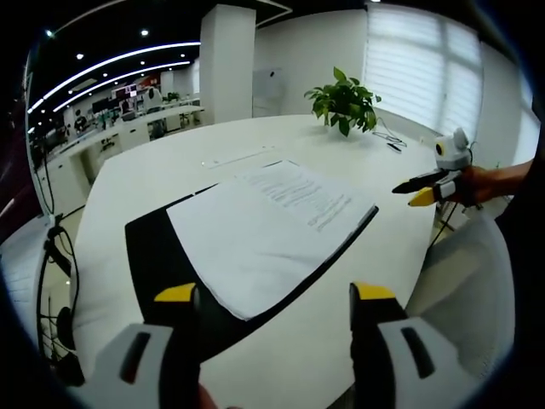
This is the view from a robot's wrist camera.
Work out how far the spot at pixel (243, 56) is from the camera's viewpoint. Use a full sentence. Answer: In this image, the depth of the spot at pixel (243, 56) is roughly 213.3 centimeters.
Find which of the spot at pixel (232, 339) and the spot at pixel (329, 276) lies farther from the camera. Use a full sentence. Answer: From the camera's viewpoint, the farther of the spot at pixel (232, 339) and the spot at pixel (329, 276) is the spot at pixel (329, 276).
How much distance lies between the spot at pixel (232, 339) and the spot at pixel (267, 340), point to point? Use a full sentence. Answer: The direct distance between the spot at pixel (232, 339) and the spot at pixel (267, 340) works out to 4.2 centimeters.
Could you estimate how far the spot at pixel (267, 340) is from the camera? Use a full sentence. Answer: In camera coordinates, the spot at pixel (267, 340) has a depth of 16.8 centimeters.
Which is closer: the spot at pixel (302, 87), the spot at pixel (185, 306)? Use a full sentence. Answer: Comparing the spot at pixel (302, 87) and the spot at pixel (185, 306), the smaller distance from the camera belongs to the spot at pixel (185, 306).
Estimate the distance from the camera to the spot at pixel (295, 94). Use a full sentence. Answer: From the look of it, the spot at pixel (295, 94) is 267.7 centimeters from the camera.
